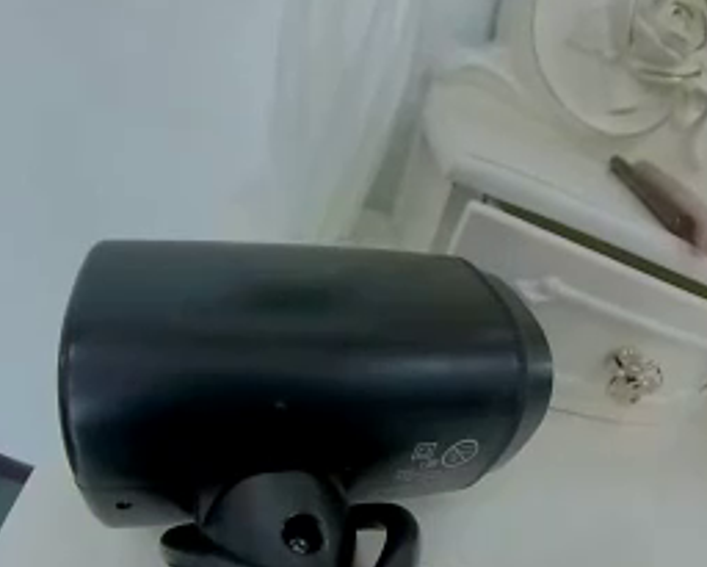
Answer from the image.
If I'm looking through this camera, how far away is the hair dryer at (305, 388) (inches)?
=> 3.6 inches
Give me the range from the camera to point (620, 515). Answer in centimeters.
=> 15.0 centimeters
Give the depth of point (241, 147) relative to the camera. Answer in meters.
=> 0.317 meters
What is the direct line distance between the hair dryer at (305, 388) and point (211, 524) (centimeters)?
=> 3.9 centimeters
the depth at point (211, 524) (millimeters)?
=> 80 millimeters
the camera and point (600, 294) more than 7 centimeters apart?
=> yes
